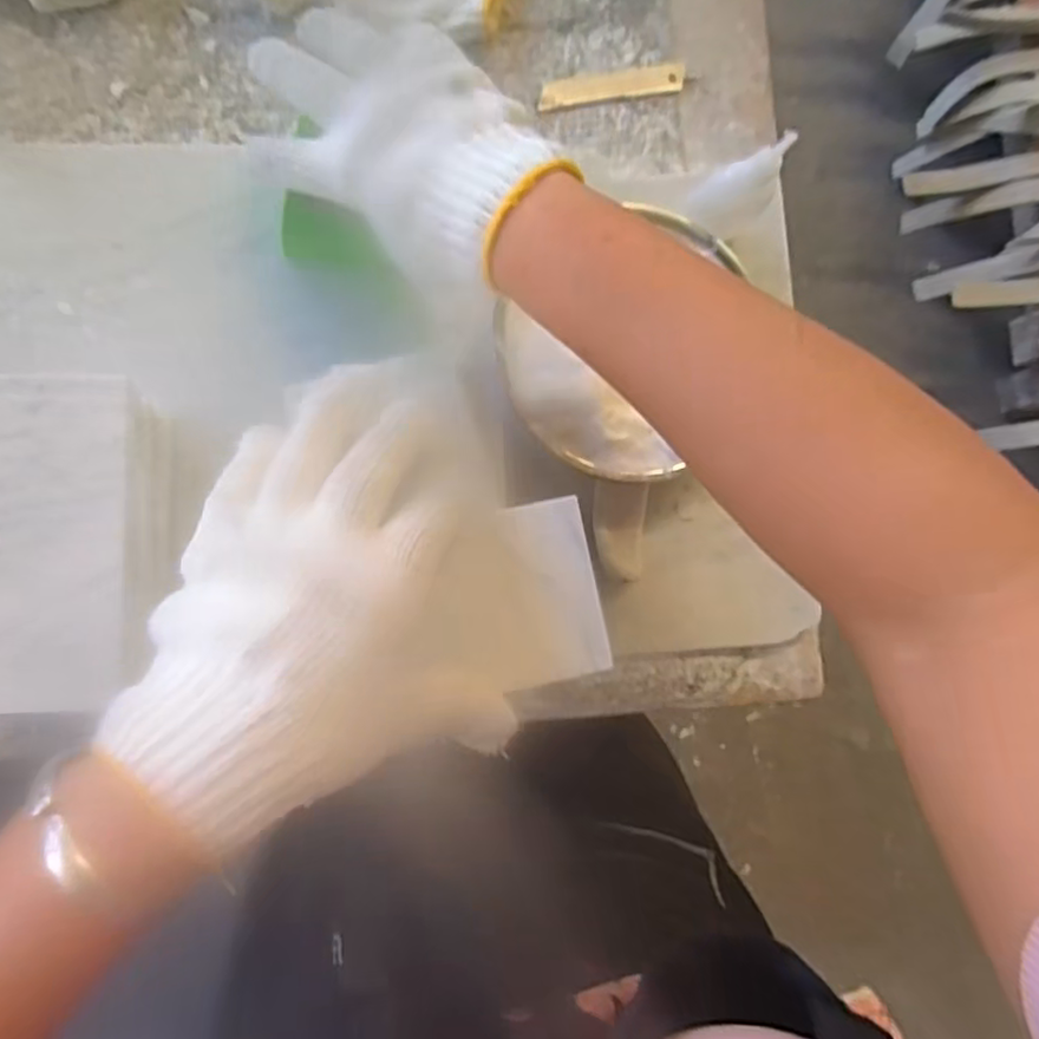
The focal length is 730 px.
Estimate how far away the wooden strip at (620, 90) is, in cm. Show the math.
Opposite edges: (539, 97), (685, 75)
True size ≈ 9.2 cm
Apparent size = √((685 - 539)² + (97 - 75)²) = 148 px
Distance = focal length × true size / apparent size = 730 × 9.2 / 148 = 45.4 cm
